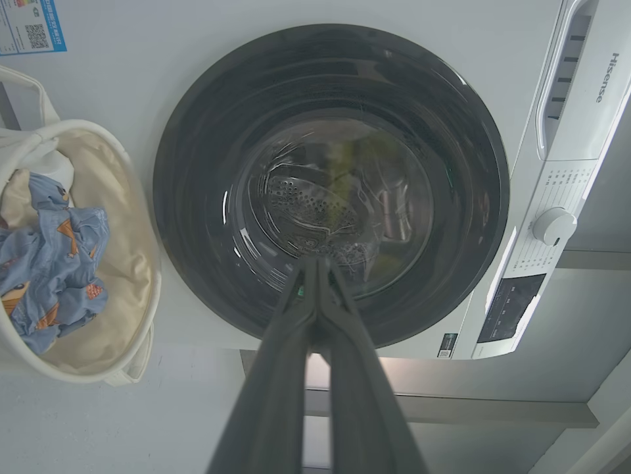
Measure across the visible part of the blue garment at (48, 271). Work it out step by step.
True size ≈ 19.8 cm
Edge pixels: (46, 350), (51, 179)
Apparent size = sqrt((51 - 46)^2 + (350 - 179)^2) = 171 px
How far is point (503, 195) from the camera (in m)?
0.424
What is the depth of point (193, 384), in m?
1.179
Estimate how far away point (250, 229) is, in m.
0.541
